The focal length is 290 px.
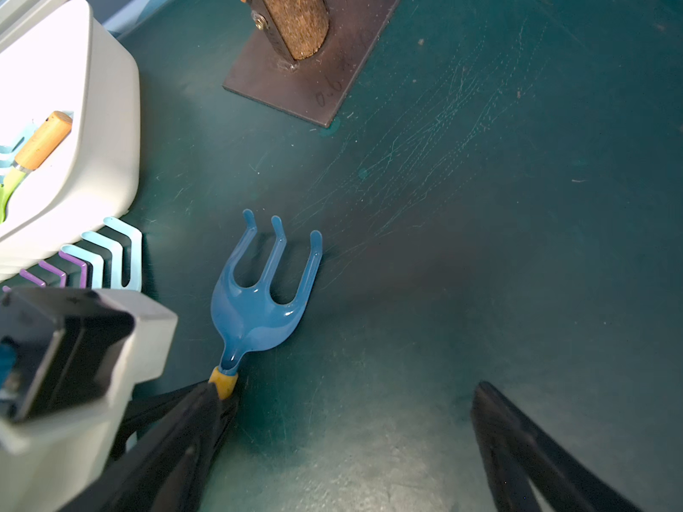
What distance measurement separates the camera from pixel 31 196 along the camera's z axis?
1.193 feet

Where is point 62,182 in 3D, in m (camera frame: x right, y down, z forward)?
(-0.229, -0.056, 0.230)

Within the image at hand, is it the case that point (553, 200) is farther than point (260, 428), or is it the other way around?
point (260, 428)

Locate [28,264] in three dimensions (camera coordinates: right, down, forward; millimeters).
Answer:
(-342, 9, 309)

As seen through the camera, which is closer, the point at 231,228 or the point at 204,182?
the point at 231,228

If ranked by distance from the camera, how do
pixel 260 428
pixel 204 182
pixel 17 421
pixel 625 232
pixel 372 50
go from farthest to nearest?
pixel 204 182, pixel 372 50, pixel 260 428, pixel 625 232, pixel 17 421

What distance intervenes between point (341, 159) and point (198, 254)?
150mm

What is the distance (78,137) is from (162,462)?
28.2 cm

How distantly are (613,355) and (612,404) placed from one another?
0.022m

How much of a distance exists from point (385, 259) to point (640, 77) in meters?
0.194

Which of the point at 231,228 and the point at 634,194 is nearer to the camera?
the point at 634,194

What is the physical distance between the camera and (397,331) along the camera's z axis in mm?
191

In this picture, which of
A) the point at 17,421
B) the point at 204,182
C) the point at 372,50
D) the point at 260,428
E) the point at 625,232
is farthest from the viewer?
the point at 204,182

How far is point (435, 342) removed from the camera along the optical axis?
7.17 inches

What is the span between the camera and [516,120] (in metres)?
0.199

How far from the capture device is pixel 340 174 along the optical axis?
0.233 m

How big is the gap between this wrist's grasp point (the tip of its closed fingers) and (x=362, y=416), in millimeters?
101

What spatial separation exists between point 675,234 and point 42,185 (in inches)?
23.99

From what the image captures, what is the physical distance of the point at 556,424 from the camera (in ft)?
0.510

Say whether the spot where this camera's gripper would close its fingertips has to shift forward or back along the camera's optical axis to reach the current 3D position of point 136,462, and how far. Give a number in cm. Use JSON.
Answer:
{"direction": "back", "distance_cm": 2.9}

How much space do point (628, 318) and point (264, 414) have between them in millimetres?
224

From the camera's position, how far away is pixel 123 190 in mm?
281

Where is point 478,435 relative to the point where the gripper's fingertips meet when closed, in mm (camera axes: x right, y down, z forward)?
(47, 10, 4)

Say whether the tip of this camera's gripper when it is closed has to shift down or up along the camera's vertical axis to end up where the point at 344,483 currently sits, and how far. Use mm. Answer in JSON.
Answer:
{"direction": "down", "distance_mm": 82}

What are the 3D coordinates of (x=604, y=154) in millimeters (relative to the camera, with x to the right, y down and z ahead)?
(163, -59, 178)

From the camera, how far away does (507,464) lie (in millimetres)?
83

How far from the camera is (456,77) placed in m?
0.221
